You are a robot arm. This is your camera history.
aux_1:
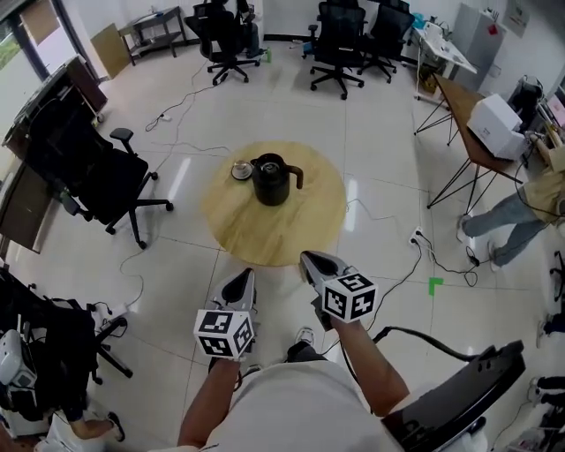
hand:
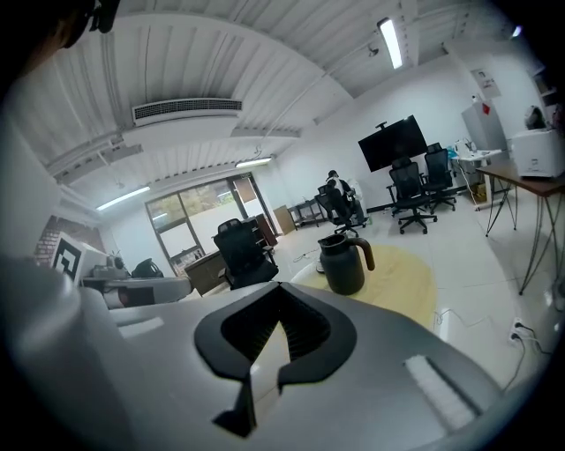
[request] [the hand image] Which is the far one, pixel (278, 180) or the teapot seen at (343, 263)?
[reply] pixel (278, 180)
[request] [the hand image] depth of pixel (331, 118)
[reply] 2.82 metres
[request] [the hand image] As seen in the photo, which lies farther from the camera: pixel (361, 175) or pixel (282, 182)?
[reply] pixel (282, 182)
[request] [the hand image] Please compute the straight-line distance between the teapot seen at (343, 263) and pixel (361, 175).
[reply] 3.31 metres
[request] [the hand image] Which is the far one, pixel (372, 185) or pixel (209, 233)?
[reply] pixel (209, 233)
